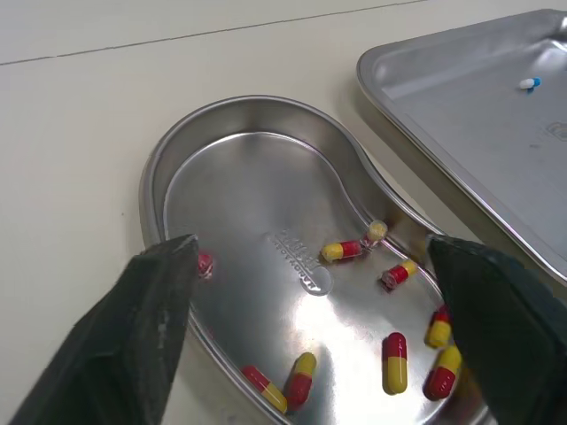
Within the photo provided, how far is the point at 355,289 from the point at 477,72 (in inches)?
9.42

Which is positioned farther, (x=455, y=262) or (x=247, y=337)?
(x=247, y=337)

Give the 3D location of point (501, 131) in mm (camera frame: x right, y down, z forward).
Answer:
(152, -56, 243)

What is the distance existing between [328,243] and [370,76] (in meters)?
0.113

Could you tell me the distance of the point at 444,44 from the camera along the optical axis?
26.7 cm

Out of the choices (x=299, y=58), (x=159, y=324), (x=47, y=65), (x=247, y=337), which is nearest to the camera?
(x=159, y=324)

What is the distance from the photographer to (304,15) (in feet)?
0.943

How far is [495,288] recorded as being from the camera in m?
0.071

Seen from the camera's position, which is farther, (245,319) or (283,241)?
(283,241)

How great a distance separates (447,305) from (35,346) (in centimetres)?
13.1

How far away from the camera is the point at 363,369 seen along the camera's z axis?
0.135 m

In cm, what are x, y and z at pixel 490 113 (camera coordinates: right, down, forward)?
(15.0, -7.1, 25.4)

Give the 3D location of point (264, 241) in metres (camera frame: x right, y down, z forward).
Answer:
(-0.009, 0.013, 0.158)

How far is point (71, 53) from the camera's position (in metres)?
0.211

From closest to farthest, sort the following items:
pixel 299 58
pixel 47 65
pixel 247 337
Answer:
pixel 247 337
pixel 47 65
pixel 299 58

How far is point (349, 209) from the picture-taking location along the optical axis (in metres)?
0.176

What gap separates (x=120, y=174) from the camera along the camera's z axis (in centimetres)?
16.4

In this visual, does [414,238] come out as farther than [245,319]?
Yes

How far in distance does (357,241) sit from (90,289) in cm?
11.3

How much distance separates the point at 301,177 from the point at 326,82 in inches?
3.59

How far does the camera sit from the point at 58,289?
0.420ft

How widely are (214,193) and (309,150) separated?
5.7 cm

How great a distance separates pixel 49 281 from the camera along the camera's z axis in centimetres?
12.9
